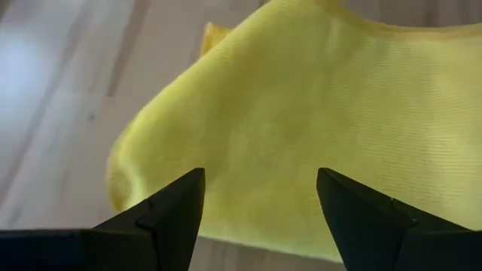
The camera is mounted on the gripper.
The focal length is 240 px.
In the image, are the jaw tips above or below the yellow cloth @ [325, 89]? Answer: below
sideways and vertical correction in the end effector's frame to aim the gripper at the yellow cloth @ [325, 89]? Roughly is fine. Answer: 4 cm right, 3 cm up
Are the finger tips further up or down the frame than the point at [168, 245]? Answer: up
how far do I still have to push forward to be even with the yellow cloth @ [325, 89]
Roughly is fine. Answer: 6 cm
